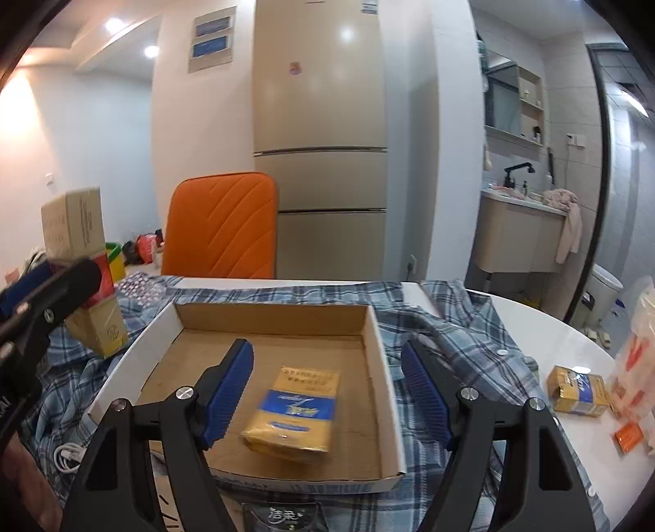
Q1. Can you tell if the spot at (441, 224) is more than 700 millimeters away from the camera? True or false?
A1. true

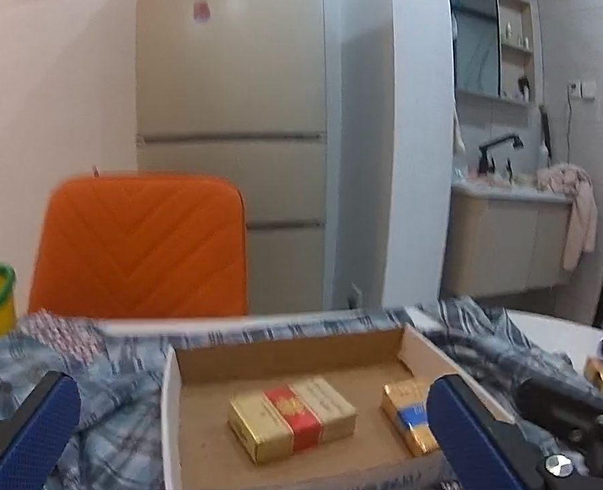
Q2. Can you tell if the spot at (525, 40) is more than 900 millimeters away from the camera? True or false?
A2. true

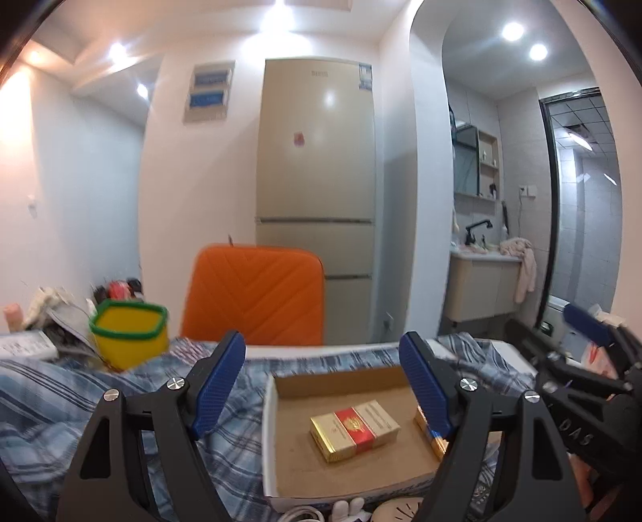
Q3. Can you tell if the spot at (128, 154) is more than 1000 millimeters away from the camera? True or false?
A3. true

